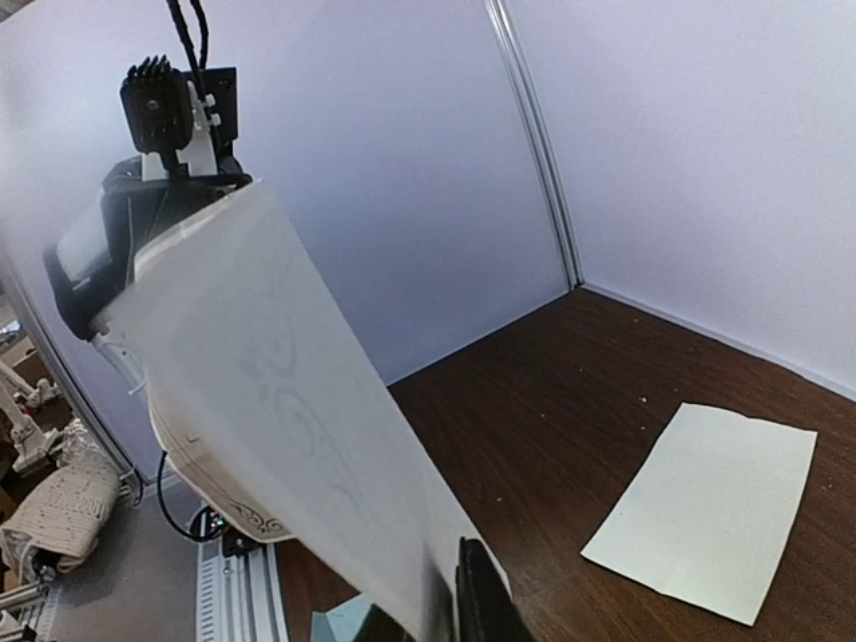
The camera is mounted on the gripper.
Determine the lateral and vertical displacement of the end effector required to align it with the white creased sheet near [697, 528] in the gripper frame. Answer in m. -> 0.257 m right and 0.249 m down.
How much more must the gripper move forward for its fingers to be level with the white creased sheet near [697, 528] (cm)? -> Roughly 18.7 cm.
